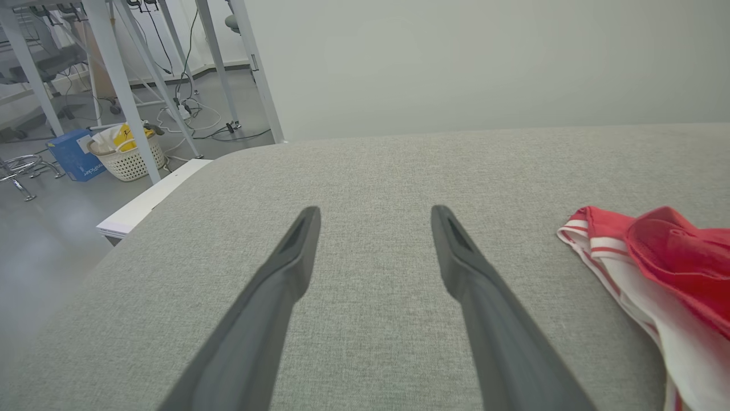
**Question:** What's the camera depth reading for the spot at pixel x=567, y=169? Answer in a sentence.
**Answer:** Relative to the camera, the spot at pixel x=567, y=169 sits at a depth of 29.8 cm.

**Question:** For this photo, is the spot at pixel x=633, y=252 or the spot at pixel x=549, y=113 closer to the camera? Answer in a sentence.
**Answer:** Of the spot at pixel x=633, y=252 and the spot at pixel x=549, y=113, the shallower in depth is the spot at pixel x=633, y=252.

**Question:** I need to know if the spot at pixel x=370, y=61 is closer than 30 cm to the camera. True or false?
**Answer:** false

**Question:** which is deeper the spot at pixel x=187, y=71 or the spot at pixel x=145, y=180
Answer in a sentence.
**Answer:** Between the spot at pixel x=187, y=71 and the spot at pixel x=145, y=180, the more distant from the lens is the spot at pixel x=187, y=71.

